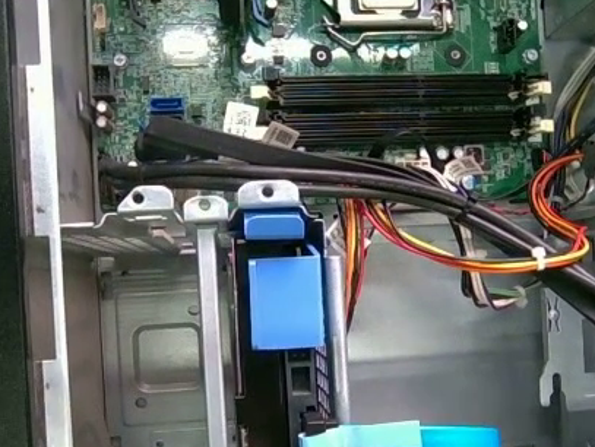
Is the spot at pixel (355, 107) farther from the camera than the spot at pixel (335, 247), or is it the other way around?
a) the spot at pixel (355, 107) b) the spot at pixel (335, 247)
a)
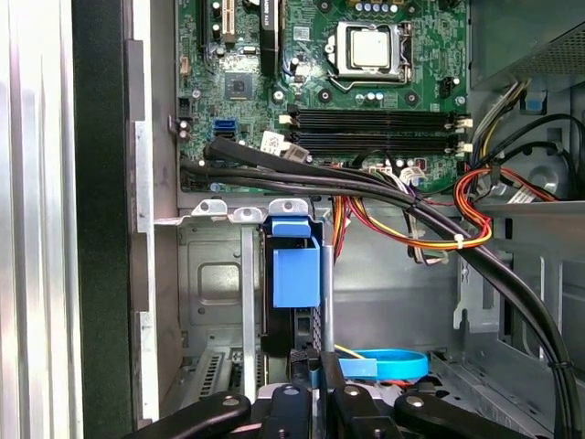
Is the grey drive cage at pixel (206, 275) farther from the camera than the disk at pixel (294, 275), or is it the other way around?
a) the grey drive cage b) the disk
a)
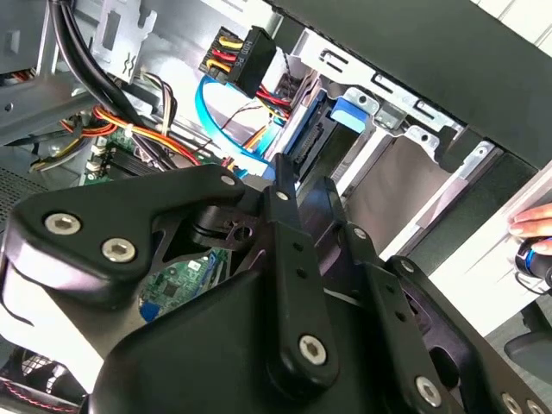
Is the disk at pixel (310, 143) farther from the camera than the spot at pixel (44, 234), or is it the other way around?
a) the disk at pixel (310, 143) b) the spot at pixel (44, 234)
a)
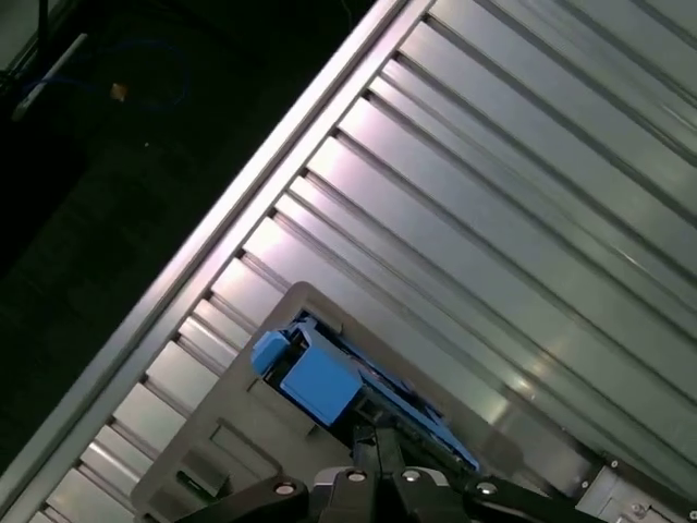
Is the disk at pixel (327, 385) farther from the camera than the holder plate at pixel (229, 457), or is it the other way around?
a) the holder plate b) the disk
a)
